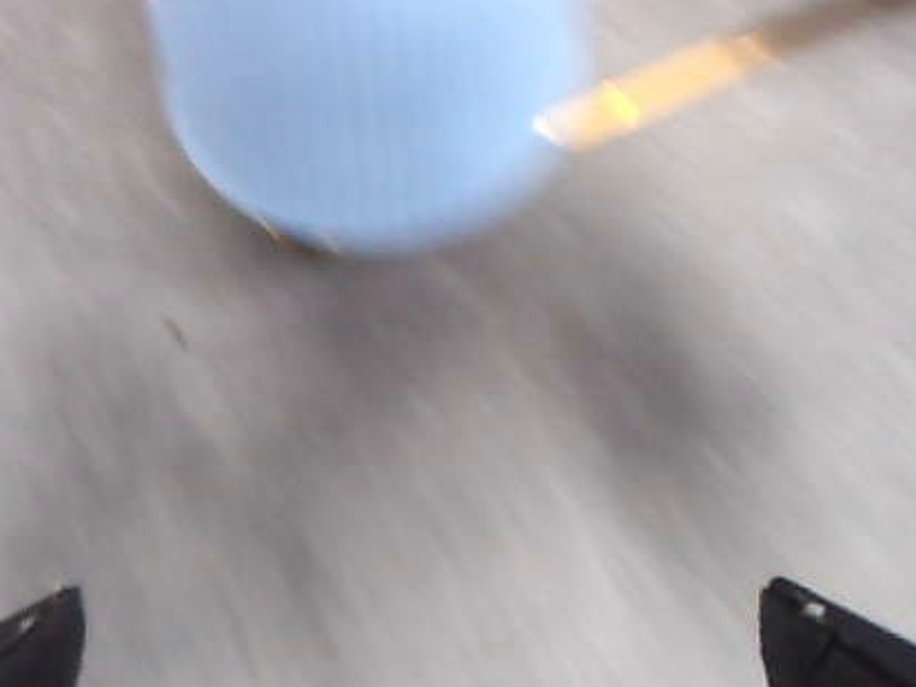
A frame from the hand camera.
**Question:** How far are the pincers' tips from the pale blue ribbed cup at (x=367, y=36)?
**Answer:** approximately 9 cm

